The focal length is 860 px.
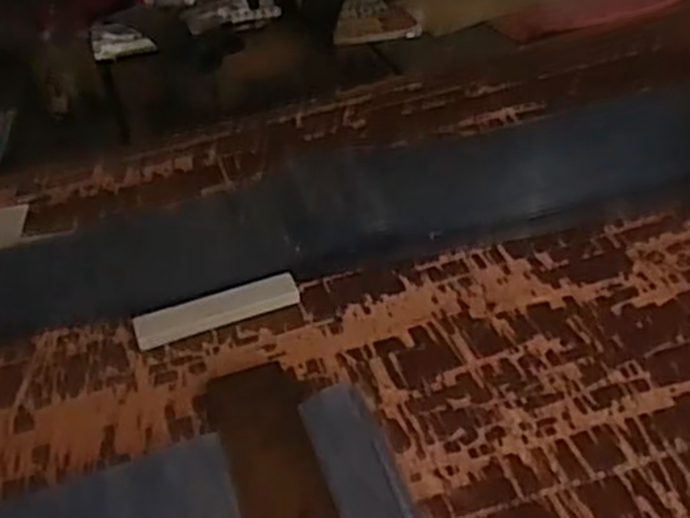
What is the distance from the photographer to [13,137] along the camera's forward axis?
825 mm

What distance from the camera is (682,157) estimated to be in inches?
27.11

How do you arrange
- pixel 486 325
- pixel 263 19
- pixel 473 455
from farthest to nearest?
1. pixel 263 19
2. pixel 486 325
3. pixel 473 455

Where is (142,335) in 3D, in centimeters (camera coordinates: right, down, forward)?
(-13.6, 5.1, 57.2)

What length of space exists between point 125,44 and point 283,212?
47.1cm

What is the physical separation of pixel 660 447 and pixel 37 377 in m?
0.383

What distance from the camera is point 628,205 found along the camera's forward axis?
2.117 ft

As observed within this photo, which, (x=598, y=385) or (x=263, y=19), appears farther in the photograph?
(x=263, y=19)

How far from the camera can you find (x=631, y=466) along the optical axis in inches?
18.33

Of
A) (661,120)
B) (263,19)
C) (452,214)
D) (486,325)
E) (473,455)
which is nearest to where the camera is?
(473,455)

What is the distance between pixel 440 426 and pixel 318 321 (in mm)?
120

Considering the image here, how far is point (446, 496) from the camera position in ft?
1.512

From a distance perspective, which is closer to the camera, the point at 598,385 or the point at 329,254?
the point at 598,385

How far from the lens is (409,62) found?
2.876ft

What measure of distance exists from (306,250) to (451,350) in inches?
5.19

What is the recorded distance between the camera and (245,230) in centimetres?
63.8

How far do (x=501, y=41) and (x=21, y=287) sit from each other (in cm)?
53.3

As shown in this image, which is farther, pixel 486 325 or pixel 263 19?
pixel 263 19

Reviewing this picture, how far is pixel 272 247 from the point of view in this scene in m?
0.618

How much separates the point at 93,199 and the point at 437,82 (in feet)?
1.122

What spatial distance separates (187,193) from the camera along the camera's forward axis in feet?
2.329

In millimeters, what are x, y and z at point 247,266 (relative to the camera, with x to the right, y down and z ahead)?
(-69, 5, 611)

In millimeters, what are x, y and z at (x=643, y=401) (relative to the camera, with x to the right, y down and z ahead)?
(172, 82, 500)
